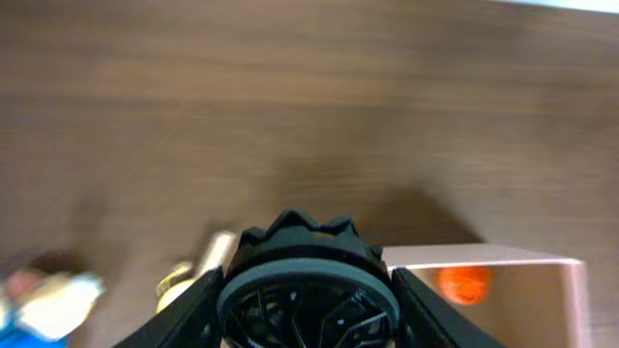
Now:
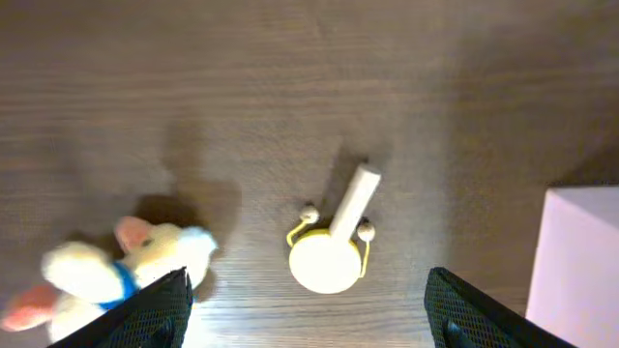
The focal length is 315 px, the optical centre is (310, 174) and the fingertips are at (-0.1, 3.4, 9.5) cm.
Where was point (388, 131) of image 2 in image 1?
[241, 210]
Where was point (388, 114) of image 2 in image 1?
[240, 199]
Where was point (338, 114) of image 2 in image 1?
[207, 198]
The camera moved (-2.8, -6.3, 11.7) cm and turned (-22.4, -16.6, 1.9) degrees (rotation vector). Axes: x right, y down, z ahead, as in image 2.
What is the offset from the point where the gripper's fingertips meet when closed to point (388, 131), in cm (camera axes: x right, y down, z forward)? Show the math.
Same point in image 1: (241, 210)
Lens distortion: small
Without the rotation = (241, 210) rotated by (22.4, 16.6, -1.9) degrees = (333, 85)
Disparity in x = 333 - 388 = -55 px
Pixels from centre = 333 - 310 = 23 px
Depth = (focal length · move right - pixels from centre · move ahead) / disparity = (315 · (-2.8) - 23 · 11.7) / (-55) = (-882 - 269.1) / (-55) = -1151.1 / (-55) = 20.9 cm
Right of the camera = (x - centre x) · depth / focal length = (388 - 310) · 20.9 / 315 = 5.2 cm
Down from the camera = (y - centre y) · depth / focal length = (131 - 174) · 20.9 / 315 = -2.9 cm
Offset = (right, down, depth) - fingertips = (5.2, -2.9, 20.9) - (-0.1, 3.4, 9.5) = (5.3, -6.3, 11.4) cm
If I closed now, would that point be between the fingertips? no
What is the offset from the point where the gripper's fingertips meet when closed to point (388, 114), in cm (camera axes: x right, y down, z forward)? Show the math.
Same point in image 1: (240, 199)
Lens distortion: small
Without the rotation = (240, 199) rotated by (22.4, 16.6, -1.9) degrees = (331, 73)
Disparity in x = 331 - 388 = -57 px
Pixels from centre = 331 - 310 = 21 px
Depth = (focal length · move right - pixels from centre · move ahead) / disparity = (315 · (-2.8) - 21 · 11.7) / (-57) = (-882 - 245.7) / (-57) = -1127.7 / (-57) = 19.8 cm
Right of the camera = (x - centre x) · depth / focal length = (388 - 310) · 19.8 / 315 = 4.9 cm
Down from the camera = (y - centre y) · depth / focal length = (114 - 174) · 19.8 / 315 = -3.8 cm
Offset = (right, down, depth) - fingertips = (4.9, -3.8, 19.8) - (-0.1, 3.4, 9.5) = (5.0, -7.2, 10.3) cm
If I closed now, would that point be between the fingertips? no
